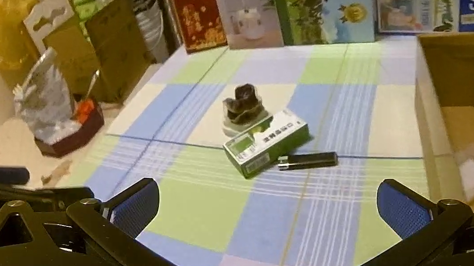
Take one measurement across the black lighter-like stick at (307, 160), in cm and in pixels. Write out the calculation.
Real size ≈ 8.5 cm
Opposite edges: (276, 163), (338, 159)
Size in the image = sqrt((338 - 276)^2 + (163 - 159)^2) = 62 px
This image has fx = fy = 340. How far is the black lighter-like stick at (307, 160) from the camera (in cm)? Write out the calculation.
Depth = focal length * real size / size in the image = 340 * 8.5 / 62 = 46.6 cm
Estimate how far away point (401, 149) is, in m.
0.433
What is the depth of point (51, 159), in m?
1.021
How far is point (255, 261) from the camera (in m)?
0.340
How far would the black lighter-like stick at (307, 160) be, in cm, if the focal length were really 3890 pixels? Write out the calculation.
Depth = focal length * real size / size in the image = 3890 * 8.5 / 62 = 533.3 cm
